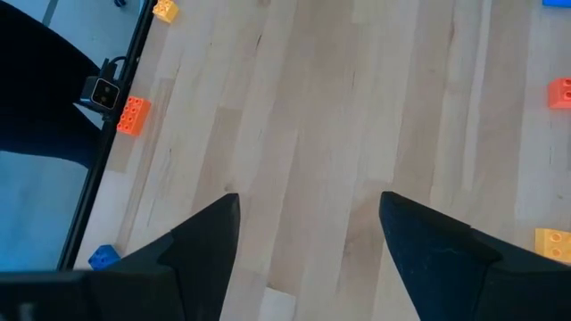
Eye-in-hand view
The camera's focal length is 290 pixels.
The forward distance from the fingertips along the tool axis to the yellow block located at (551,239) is 16.8 centimetres.
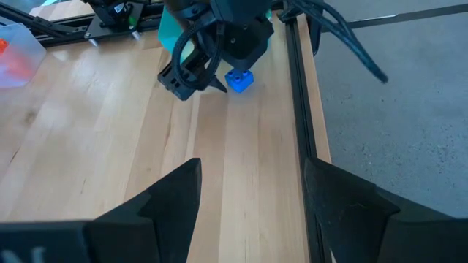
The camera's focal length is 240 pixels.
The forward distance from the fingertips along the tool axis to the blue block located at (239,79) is 27.3 centimetres.
